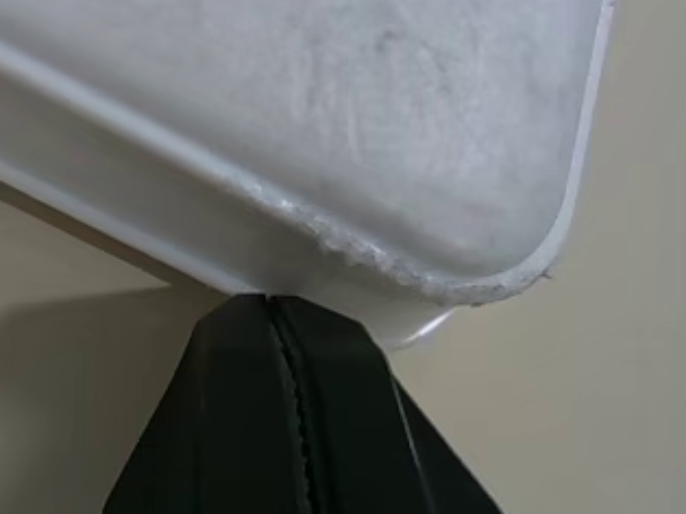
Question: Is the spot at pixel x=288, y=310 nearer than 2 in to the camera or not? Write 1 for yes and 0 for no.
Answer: 0

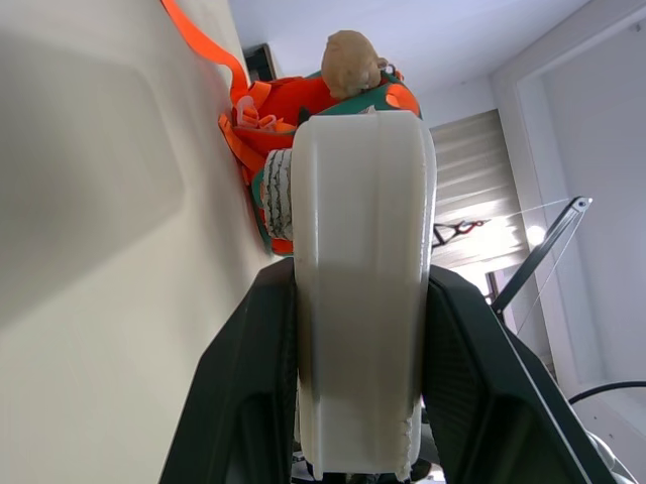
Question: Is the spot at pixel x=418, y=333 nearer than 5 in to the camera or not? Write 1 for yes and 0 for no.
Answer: 1

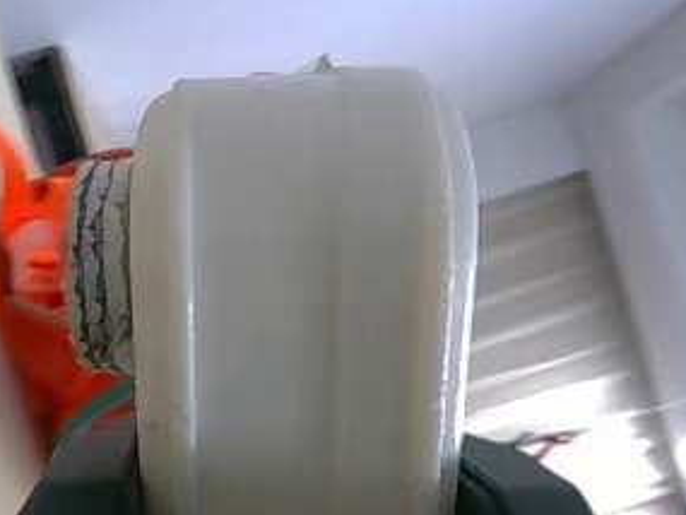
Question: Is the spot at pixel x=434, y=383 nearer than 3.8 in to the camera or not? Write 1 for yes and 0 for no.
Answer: 1

